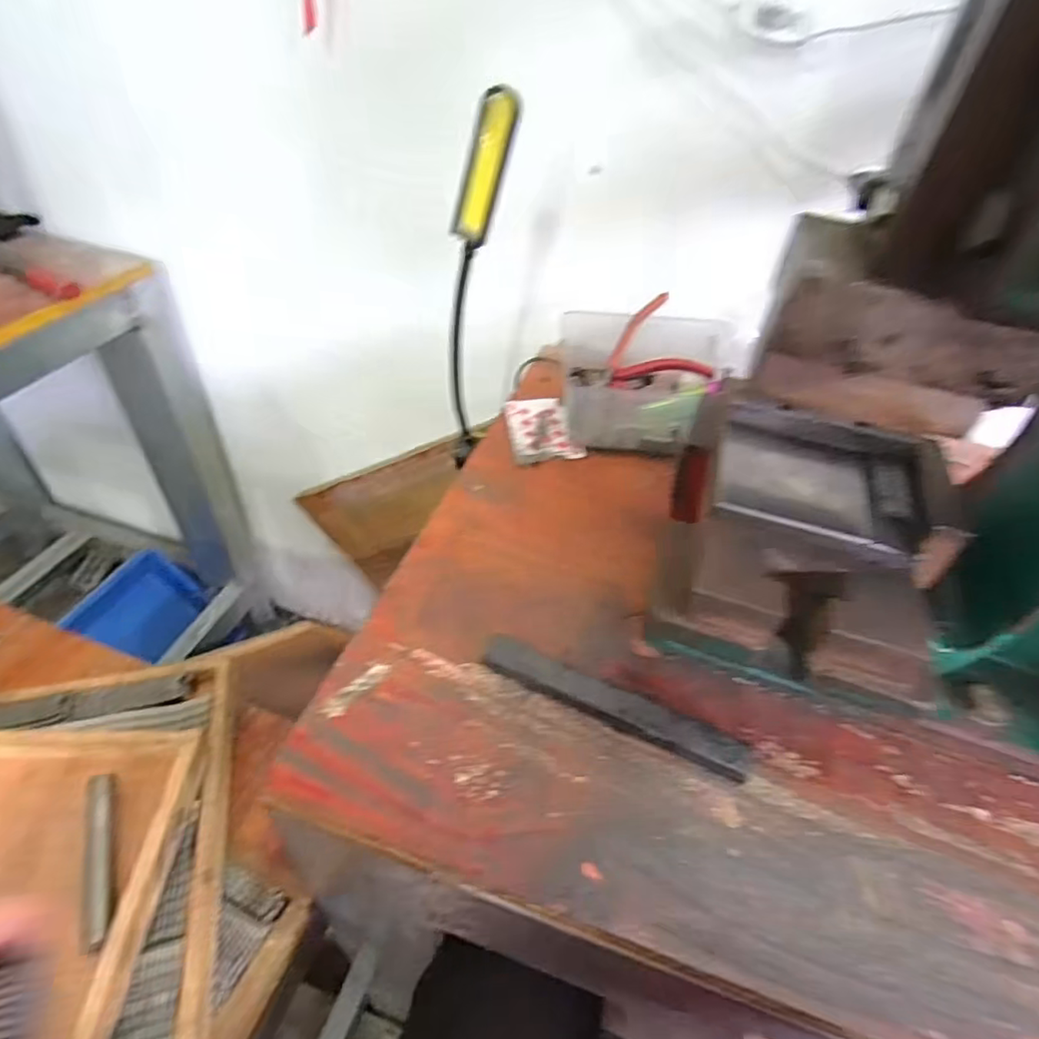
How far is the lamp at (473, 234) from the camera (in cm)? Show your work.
Endpoints: (507, 84), (456, 463)
Real size ~ 27.6 cm
Size in the image = sqrt((507 - 456)**2 + (463 - 84)**2) = 382 px
Focal length ~ 600 px
Depth = focal length * real size / size in the image = 600 * 27.6 / 382 = 43.4 cm
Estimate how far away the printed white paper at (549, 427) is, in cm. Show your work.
Endpoints: (512, 451), (586, 451)
Real size ~ 6.5 cm
Size in the image = 586 - 512 = 74 px
Depth = focal length * real size / size in the image = 600 * 6.5 / 74 = 52.7 cm
